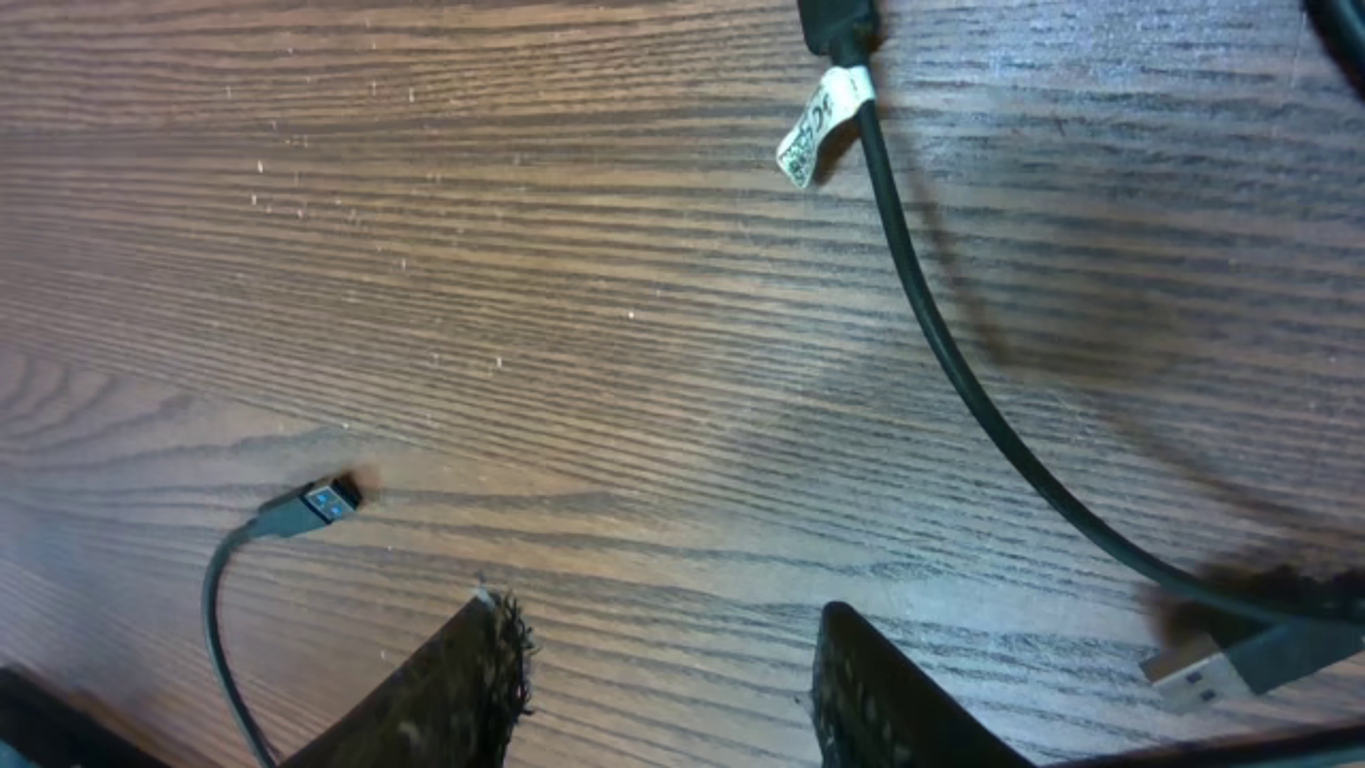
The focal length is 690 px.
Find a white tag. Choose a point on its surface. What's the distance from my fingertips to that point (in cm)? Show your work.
Where the fingertips would meet: pixel (675, 635), depth ≈ 9.5 cm
White tag: pixel (841, 94), depth ≈ 11.9 cm
Ahead = object depth - fingertip depth = 11.9 - 9.5 = 2.4 cm
Right of the fingertips ≈ 2.9 cm
Down from the fingertips ≈ -8.4 cm
Total distance = √(ahead² + right² + down²) = √(2.4² + 2.9² + (-8.4)²) = 9.2 cm
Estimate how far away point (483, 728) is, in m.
0.074
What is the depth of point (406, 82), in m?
0.172
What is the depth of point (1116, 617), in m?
0.131
